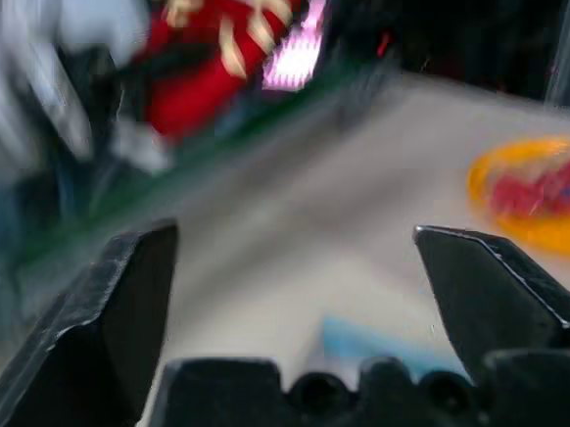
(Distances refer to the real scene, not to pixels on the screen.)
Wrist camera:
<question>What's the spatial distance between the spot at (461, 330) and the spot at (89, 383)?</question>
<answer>My estimate is 2.9 inches.</answer>
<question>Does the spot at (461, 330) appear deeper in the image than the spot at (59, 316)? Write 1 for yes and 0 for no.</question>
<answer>1</answer>
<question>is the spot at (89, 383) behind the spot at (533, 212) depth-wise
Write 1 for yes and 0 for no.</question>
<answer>0</answer>
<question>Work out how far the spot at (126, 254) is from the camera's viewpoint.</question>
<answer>It's 2.8 inches away.</answer>
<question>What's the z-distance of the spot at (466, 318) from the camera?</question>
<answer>Somewhere near 3.3 inches.</answer>
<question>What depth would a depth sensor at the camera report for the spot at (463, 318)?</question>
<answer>3.4 inches from the camera.</answer>
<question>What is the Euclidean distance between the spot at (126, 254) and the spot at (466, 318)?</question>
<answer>Around 2.8 inches, point to point.</answer>
